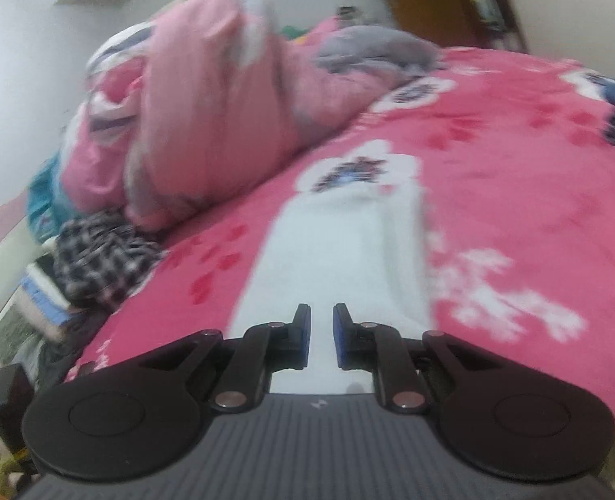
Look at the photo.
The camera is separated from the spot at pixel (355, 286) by 264 millimetres.
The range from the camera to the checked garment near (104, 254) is 613 millimetres.
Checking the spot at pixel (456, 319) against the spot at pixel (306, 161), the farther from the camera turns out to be the spot at pixel (306, 161).
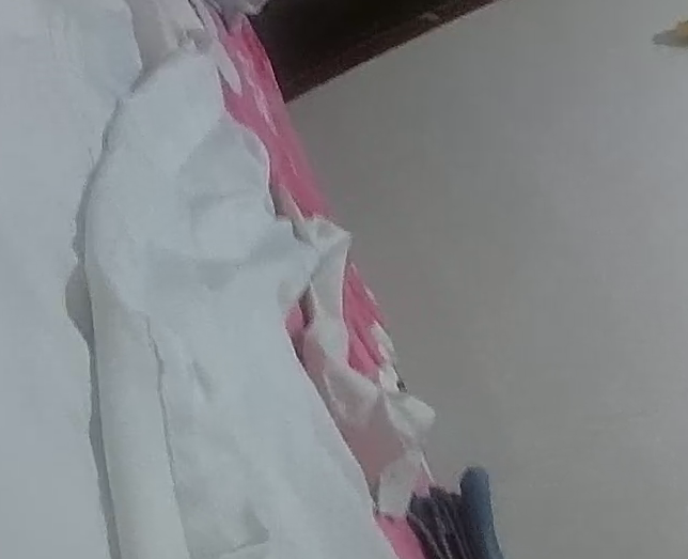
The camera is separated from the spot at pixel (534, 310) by 1730 millimetres.
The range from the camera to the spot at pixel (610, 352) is 1623 millimetres.
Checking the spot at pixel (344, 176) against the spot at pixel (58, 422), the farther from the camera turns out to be the spot at pixel (344, 176).
